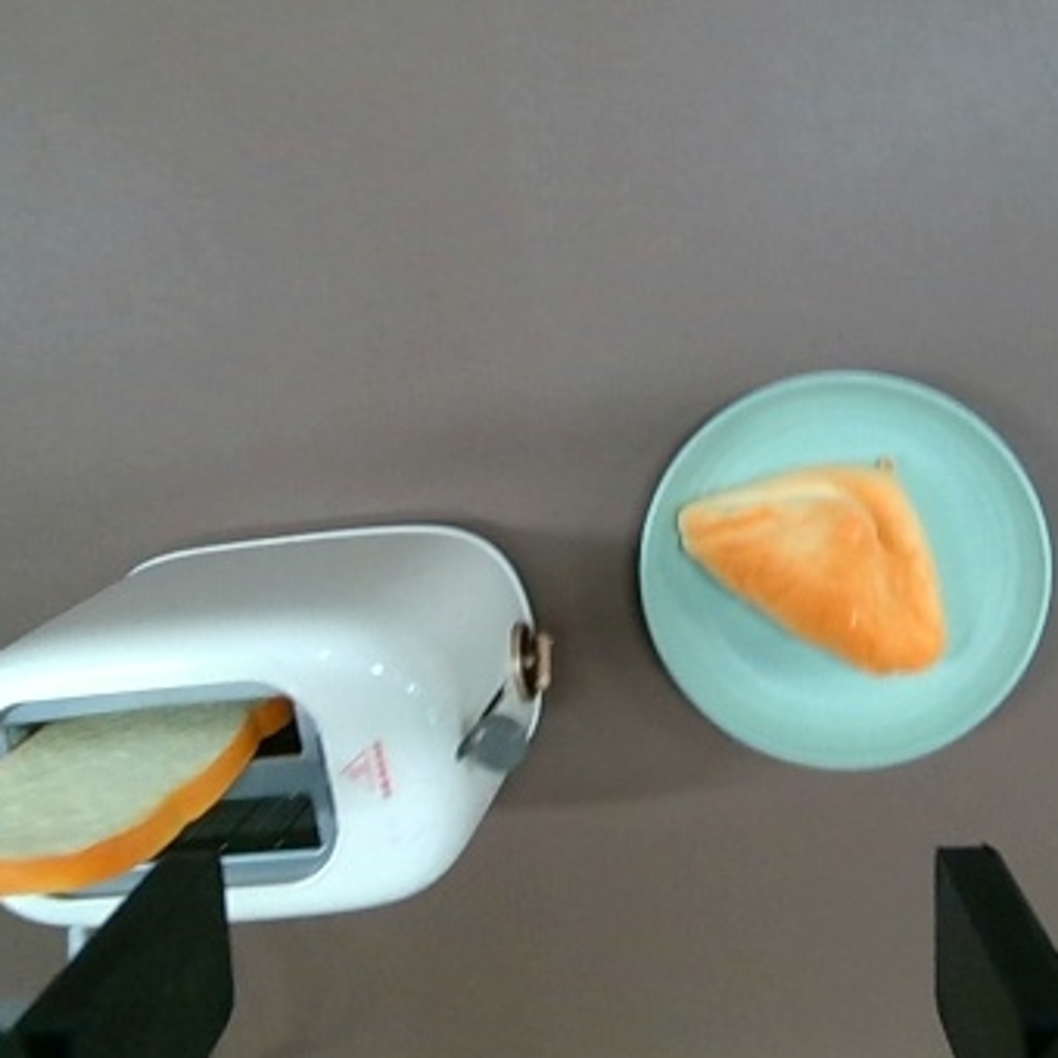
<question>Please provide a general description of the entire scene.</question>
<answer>A white toaster with a slice of bread resting over its opening stands at the left on a plain grey-brown surface. To its right, a roughly triangular, golden-brown piece of bread or pastry lies on a round, pale green plate. Dark gripper fingers are visible at the two lower corners.</answer>
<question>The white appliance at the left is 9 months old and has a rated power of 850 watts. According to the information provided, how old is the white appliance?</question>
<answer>9 months</answer>
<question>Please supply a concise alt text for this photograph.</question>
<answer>A white toaster holding a bread slice beside a golden-brown baked item on a pale green plate.</answer>
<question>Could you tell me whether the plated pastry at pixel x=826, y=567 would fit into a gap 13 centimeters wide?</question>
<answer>Yep</answer>
